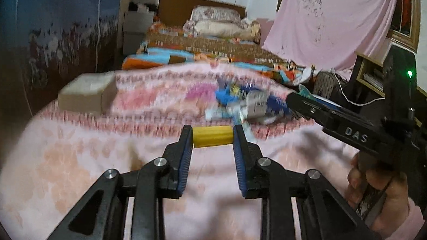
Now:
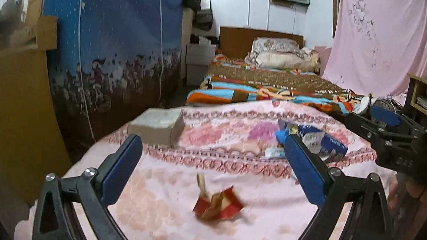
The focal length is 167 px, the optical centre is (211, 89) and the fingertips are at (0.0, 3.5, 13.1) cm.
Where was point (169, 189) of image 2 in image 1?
[103, 162]
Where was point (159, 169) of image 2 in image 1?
[90, 140]
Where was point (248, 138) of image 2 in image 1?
[186, 99]
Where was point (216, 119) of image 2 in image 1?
[151, 81]
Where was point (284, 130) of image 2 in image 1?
[225, 90]
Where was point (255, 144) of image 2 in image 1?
[193, 104]
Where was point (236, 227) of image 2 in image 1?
[185, 202]
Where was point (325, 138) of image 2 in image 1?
[270, 100]
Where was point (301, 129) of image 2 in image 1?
[244, 88]
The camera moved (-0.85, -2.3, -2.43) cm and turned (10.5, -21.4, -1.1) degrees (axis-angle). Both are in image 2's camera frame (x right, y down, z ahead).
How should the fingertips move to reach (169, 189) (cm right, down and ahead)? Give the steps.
Match in image 1: (103, 162)
Lens distortion: too large to triangulate
Depth ≈ 17.9 cm
Right of the camera ≈ -5.3 cm
Down from the camera ≈ 12.7 cm
Offset = (right, down, depth) - fingertips = (-5.3, 12.7, 17.9) - (0.0, 3.5, 13.1) = (-5.3, 9.2, 4.8) cm
Between the fingers? no
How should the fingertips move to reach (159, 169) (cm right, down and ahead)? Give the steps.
Match in image 1: (90, 140)
Lens distortion: too large to triangulate
Depth ≈ 20.6 cm
Right of the camera ≈ -7.3 cm
Down from the camera ≈ 11.3 cm
Offset = (right, down, depth) - fingertips = (-7.3, 11.3, 20.6) - (0.0, 3.5, 13.1) = (-7.3, 7.8, 7.5) cm
Between the fingers? no
